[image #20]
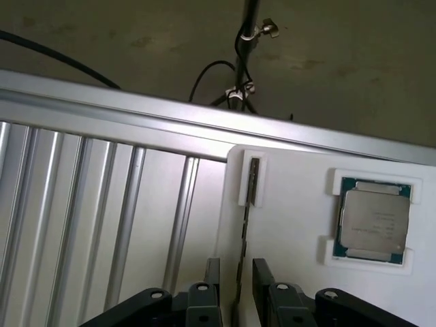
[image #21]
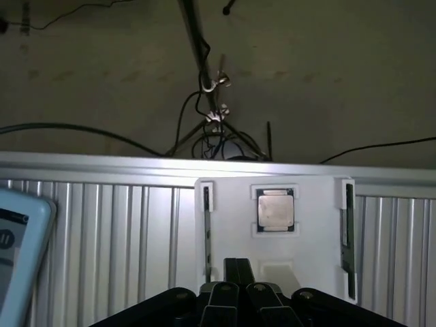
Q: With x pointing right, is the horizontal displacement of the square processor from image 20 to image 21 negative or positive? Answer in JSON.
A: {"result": "negative"}
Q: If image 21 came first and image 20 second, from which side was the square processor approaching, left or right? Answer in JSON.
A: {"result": "left"}
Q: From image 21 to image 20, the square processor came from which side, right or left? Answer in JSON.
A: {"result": "left"}
